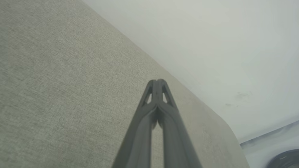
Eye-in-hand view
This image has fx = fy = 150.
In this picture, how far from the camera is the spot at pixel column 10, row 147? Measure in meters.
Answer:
0.139 m.
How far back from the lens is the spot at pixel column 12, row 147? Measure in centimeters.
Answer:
14.1 cm.
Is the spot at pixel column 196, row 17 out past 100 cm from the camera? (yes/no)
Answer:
No.
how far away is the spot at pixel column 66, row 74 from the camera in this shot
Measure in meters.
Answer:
0.210 m.
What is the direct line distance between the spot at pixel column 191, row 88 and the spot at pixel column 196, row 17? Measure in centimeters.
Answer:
38.6 cm.
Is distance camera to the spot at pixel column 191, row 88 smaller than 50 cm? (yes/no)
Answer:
No.
